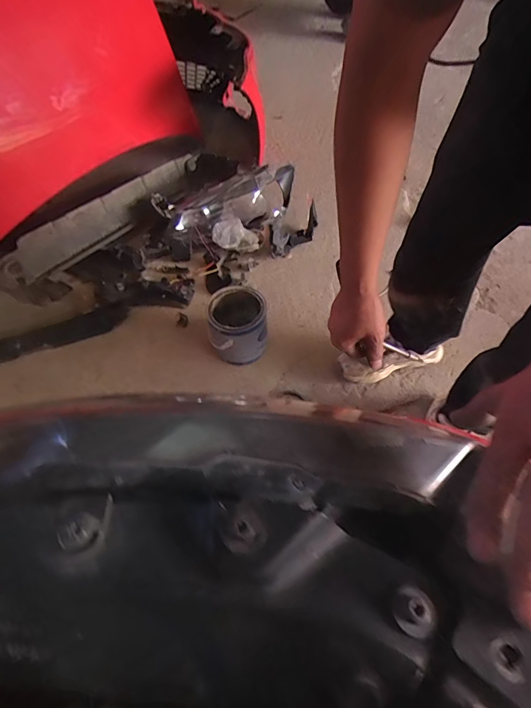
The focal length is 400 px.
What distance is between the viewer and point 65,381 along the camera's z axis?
3.667ft

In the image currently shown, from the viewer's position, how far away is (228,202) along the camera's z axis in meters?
1.313

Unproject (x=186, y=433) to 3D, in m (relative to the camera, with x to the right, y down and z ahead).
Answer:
(-0.046, 0.047, 0.232)

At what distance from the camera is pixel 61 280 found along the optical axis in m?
1.208

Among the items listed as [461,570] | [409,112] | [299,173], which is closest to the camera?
[461,570]

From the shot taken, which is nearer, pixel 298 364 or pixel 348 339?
pixel 348 339

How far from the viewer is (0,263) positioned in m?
1.113

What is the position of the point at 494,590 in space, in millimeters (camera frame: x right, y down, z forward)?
(110, 114, 190)

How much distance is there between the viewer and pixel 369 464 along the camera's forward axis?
0.789 feet

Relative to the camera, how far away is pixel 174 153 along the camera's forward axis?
5.159 ft

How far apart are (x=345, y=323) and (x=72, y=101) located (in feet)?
7.200

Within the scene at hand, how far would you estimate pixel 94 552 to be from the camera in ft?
0.600

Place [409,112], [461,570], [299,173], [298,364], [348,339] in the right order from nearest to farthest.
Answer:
[461,570]
[409,112]
[348,339]
[298,364]
[299,173]

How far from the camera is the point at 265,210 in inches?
57.08

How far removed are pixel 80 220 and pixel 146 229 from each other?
20.5cm

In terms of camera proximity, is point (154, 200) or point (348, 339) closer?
point (348, 339)

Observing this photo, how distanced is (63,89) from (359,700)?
2415 millimetres

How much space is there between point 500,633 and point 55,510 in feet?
0.704

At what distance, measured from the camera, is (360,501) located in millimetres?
223

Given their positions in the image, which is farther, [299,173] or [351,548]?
[299,173]

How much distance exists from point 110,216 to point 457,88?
3.470 ft

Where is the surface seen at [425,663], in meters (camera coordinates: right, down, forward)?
(0.070, 0.135, 0.173)

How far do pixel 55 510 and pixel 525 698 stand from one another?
22.3cm
